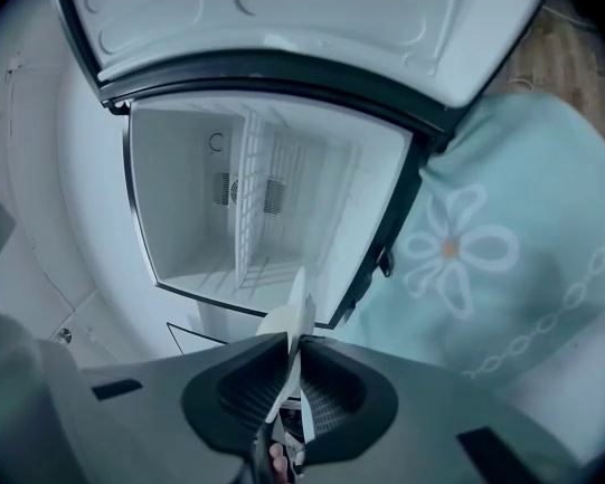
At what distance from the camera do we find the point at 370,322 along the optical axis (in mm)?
259

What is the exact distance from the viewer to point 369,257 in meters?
0.258

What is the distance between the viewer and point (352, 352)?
73mm

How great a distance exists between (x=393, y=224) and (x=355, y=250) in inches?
2.94

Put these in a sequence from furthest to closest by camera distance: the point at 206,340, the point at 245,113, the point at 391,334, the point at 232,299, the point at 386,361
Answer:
1. the point at 206,340
2. the point at 232,299
3. the point at 245,113
4. the point at 391,334
5. the point at 386,361

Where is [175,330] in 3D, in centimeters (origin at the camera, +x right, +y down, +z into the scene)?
(-96.1, 66.2, 98.6)

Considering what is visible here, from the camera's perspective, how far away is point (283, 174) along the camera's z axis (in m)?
0.393

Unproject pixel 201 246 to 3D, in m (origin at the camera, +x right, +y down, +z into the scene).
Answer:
(-0.292, 0.011, 0.445)

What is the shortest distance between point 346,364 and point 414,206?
0.228m

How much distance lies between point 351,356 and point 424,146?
241mm

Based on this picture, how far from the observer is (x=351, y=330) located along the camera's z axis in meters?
0.316

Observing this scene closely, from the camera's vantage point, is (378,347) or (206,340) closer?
(378,347)

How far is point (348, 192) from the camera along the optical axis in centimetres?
36.1

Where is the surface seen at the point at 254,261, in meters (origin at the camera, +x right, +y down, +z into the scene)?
(-0.133, 0.052, 0.452)

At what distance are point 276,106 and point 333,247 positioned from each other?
0.309 metres

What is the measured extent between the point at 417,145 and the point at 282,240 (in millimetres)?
381

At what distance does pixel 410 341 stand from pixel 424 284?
69mm

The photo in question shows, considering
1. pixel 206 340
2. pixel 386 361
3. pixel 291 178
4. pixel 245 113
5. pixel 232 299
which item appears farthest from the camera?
pixel 206 340

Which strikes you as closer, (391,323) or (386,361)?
(386,361)

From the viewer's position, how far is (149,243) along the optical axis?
266mm

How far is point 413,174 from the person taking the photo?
0.195 m

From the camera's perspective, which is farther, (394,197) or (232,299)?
(232,299)

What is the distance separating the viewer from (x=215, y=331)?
1.339m
